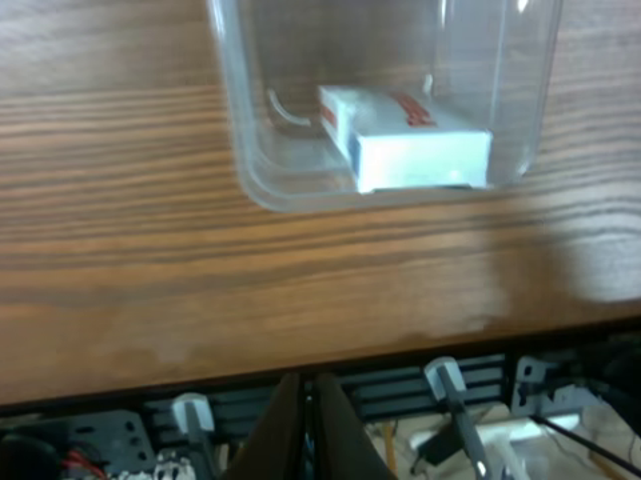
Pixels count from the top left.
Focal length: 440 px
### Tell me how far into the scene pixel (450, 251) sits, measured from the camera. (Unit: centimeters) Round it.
33 cm.

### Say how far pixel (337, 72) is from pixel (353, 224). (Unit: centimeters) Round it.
10 cm.

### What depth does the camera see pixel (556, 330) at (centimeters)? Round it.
37 cm.

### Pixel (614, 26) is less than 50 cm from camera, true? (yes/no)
Yes.

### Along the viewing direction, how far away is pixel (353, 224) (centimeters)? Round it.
31 cm.

